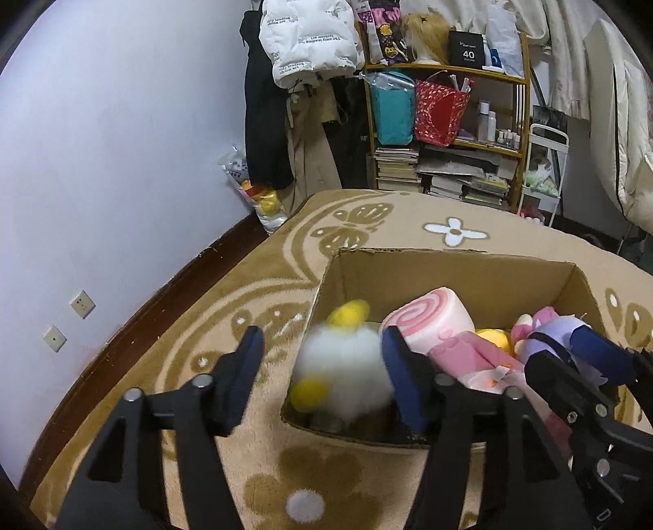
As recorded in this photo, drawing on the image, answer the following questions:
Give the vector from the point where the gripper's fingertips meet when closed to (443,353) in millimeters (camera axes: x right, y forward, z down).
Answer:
(87, 27, 28)

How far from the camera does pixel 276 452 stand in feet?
0.592

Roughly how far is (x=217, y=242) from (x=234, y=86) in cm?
77.0

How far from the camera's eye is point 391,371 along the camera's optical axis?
0.092 meters

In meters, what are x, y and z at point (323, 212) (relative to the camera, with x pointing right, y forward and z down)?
(0.000, 0.515, -0.111)

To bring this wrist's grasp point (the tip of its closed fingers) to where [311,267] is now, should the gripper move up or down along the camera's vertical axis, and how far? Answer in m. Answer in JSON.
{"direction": "up", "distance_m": 0.033}

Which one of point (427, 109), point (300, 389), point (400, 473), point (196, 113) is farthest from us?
point (196, 113)

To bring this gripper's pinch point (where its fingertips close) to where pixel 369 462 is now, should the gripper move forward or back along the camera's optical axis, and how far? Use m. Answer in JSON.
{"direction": "forward", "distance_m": 0.036}

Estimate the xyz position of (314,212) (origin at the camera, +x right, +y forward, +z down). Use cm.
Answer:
(-1.9, 52.3, -11.3)

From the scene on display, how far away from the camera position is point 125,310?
79.6 cm

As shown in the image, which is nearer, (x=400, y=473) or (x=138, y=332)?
(x=400, y=473)

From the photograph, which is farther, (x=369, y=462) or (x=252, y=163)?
(x=252, y=163)

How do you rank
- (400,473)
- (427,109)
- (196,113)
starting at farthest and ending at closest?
(196,113)
(427,109)
(400,473)

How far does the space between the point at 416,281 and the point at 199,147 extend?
1.056 m

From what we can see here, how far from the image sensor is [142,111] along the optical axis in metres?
0.625

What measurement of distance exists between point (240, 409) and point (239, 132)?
122.7cm

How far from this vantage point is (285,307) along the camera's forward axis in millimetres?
327

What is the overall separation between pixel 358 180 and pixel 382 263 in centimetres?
102.2

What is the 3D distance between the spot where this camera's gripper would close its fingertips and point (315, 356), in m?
0.023

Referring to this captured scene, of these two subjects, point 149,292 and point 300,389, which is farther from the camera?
point 149,292

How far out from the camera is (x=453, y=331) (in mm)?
172

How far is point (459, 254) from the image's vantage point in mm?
180

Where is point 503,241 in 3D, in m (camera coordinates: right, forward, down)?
(0.305, 0.344, -0.042)

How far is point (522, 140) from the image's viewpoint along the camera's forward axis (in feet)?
2.221

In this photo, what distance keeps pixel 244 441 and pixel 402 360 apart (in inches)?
7.79

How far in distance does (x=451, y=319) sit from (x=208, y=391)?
0.565ft

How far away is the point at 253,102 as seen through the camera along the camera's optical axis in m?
0.831
